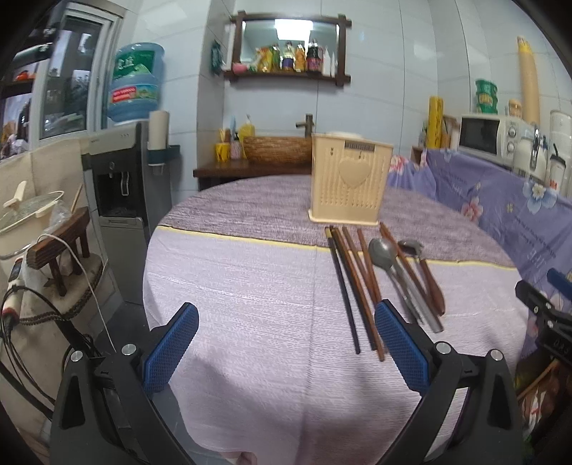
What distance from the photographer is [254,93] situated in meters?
1.144

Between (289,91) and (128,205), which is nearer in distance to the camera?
(128,205)

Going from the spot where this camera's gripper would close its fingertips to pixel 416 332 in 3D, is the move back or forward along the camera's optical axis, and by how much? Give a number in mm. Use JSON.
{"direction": "back", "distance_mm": 57}

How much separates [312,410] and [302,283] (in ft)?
0.460

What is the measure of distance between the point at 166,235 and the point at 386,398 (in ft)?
1.172

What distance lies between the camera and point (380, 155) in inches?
12.95

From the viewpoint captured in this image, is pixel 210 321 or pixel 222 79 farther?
pixel 222 79

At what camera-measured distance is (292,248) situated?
30.6 cm

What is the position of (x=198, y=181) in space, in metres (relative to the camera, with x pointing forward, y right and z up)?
(1.006, -0.440, 0.294)

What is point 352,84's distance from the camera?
1.094m

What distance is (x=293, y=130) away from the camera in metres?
1.252

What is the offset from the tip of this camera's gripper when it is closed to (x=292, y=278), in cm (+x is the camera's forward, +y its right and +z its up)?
(11.3, 0.7, -0.8)

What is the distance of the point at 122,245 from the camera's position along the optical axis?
2.765 ft

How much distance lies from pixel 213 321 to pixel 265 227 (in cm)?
20.8

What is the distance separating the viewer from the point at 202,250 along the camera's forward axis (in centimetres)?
28.7

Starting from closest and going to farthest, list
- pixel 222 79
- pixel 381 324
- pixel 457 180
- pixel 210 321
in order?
pixel 381 324 → pixel 210 321 → pixel 457 180 → pixel 222 79

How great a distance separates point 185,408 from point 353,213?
14.77 inches

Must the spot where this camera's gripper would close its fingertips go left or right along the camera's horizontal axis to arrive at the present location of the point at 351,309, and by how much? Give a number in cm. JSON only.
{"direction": "right", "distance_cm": 6.4}

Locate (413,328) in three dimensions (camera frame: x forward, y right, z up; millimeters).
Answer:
(76, 53, -37)

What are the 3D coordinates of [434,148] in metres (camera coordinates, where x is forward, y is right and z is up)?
(1.037, 0.913, 0.562)

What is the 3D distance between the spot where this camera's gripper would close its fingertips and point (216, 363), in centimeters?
8.0

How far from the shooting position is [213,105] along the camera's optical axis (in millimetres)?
1023

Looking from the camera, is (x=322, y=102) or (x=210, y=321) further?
(x=322, y=102)

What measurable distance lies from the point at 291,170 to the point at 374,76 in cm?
95.4

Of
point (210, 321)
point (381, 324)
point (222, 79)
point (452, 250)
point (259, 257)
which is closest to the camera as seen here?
point (381, 324)

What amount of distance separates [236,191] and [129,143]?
56.0 centimetres

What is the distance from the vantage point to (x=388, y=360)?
14.5 centimetres
